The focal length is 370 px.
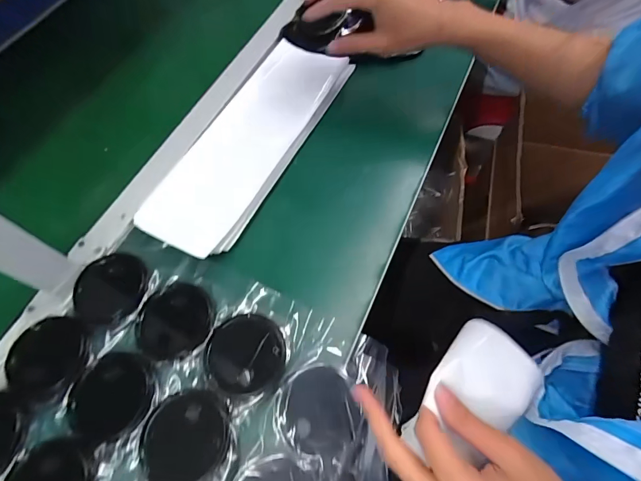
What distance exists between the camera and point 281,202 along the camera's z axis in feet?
1.550

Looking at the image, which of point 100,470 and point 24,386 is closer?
point 100,470

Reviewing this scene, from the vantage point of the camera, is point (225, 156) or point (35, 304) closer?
point (35, 304)

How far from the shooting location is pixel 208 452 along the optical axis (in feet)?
1.061

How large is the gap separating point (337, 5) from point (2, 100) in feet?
2.053

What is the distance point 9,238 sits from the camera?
0.325 m

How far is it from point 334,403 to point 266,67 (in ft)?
1.456

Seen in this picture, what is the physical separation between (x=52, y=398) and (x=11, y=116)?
1.869 feet

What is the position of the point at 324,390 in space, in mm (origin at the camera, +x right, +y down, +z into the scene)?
(4, 138, 342)

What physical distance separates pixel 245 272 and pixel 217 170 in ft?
0.557

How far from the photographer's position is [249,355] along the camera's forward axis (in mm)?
361

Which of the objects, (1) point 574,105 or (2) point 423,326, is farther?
(1) point 574,105

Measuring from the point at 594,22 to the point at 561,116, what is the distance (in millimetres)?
182

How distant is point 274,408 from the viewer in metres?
0.334

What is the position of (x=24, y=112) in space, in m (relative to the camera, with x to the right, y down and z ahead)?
(-0.554, -0.240, 0.695)

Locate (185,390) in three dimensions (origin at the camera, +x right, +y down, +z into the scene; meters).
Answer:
(-0.126, 0.140, 0.347)

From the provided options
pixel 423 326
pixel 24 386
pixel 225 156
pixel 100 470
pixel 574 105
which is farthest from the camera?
pixel 574 105

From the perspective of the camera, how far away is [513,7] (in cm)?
76.4

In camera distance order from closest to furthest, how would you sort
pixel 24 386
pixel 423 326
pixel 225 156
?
pixel 24 386 → pixel 225 156 → pixel 423 326

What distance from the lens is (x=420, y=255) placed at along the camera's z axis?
0.616 meters

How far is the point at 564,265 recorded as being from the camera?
1.190 ft

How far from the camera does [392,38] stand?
43.5 centimetres

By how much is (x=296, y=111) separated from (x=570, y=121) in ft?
2.163
